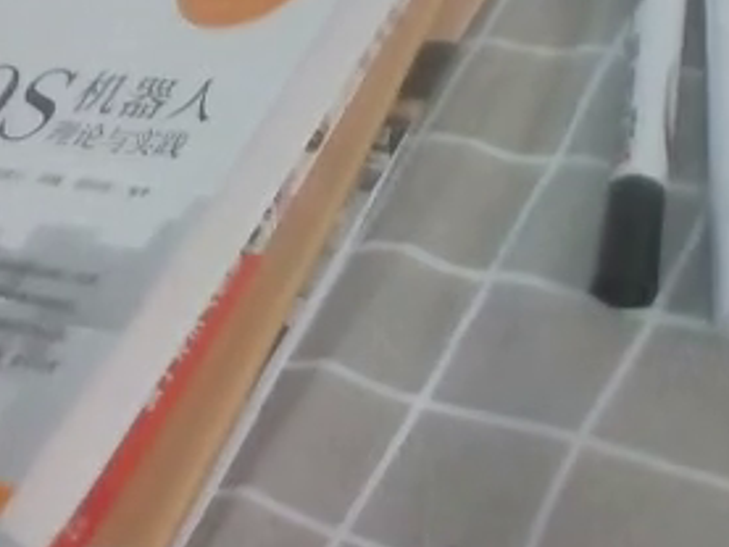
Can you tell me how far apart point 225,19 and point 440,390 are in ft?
0.43

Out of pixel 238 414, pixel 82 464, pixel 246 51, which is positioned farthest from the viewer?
pixel 246 51

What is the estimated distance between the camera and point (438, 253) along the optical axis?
41.8 centimetres

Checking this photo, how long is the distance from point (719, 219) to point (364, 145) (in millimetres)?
114

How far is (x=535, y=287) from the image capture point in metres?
0.40

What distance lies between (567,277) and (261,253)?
0.283 feet

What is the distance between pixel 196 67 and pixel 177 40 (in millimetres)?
16

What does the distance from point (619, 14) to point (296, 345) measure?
0.432 feet

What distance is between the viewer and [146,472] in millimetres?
399

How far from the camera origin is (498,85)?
44.9 centimetres

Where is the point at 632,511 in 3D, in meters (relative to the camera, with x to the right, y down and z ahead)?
(0.058, 0.052, 0.346)

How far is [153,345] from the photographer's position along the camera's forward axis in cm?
39.2

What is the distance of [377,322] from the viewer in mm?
411

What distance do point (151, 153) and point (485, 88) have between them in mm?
97

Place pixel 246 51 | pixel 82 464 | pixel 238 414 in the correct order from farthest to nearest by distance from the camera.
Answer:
pixel 246 51, pixel 238 414, pixel 82 464

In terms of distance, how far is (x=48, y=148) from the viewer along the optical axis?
1.454 feet

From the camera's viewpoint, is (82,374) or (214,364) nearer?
(82,374)

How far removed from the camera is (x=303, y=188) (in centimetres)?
44.2

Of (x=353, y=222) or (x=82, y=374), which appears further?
(x=353, y=222)

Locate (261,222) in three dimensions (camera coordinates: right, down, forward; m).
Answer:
(-0.028, -0.014, 0.429)

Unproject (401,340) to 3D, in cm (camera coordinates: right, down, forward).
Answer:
(0.9, 1.7, 40.4)

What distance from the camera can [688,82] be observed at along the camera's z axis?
41.7cm
